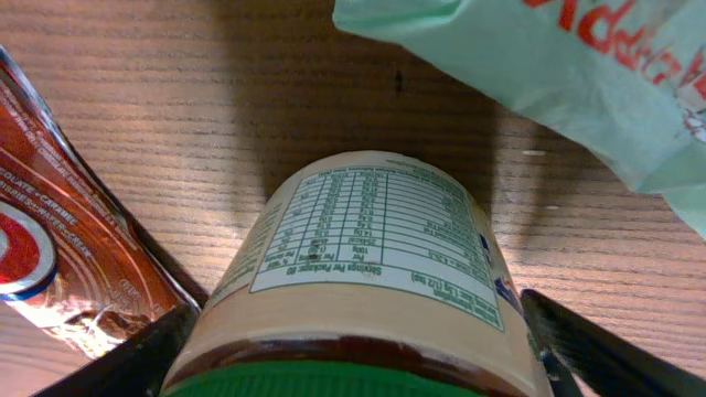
Which is nearer the fingertip pads, the green cap or the teal packet? Looks like the green cap.
